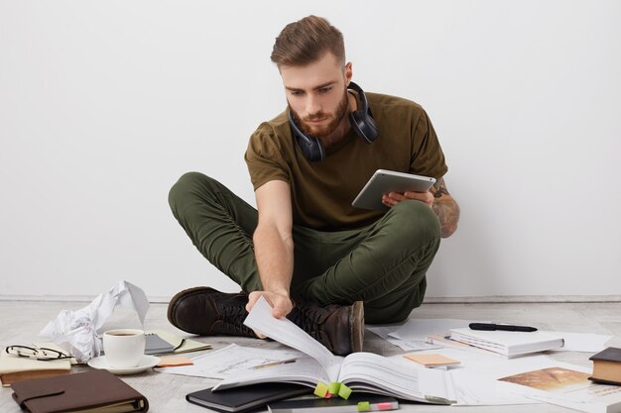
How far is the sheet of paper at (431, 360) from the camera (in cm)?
185.4
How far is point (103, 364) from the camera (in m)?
1.763
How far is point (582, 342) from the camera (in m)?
2.072
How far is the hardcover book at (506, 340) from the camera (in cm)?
196.3
